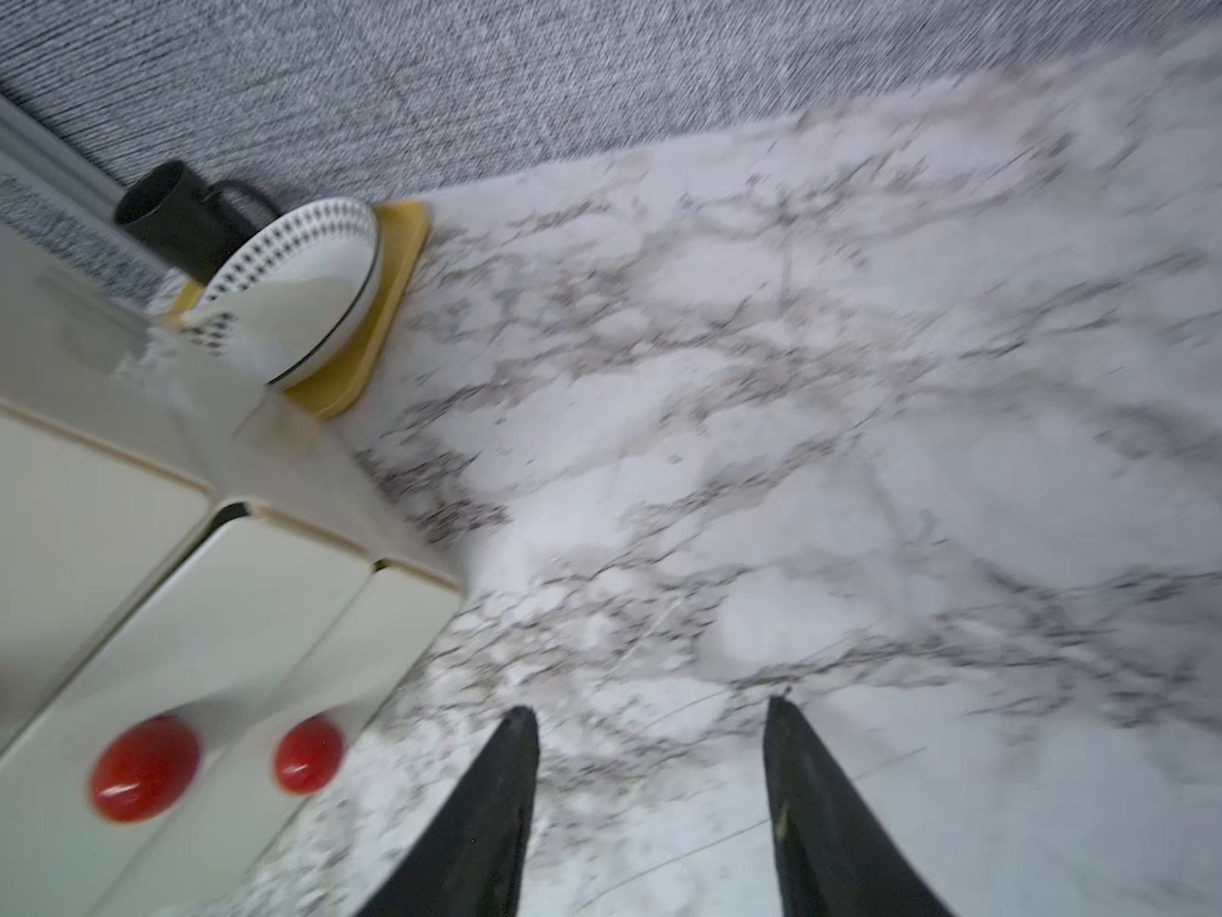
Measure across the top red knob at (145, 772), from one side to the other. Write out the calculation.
Physical span ~ 2.9 cm
Edges: (114, 741), (175, 802)
Span in the image = sqrt((175 - 114)**2 + (802 - 741)**2) = 86 px
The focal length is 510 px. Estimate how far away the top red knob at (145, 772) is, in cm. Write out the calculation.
Distance = focal length * physical span / span in the image = 510 * 2.9 / 86 = 17.2 cm
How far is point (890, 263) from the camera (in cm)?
32.9
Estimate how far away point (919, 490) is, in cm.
26.4
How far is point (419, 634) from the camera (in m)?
0.287
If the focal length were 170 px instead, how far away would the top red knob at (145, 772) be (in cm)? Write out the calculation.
Distance = focal length * physical span / span in the image = 170 * 2.9 / 86 = 5.7 cm
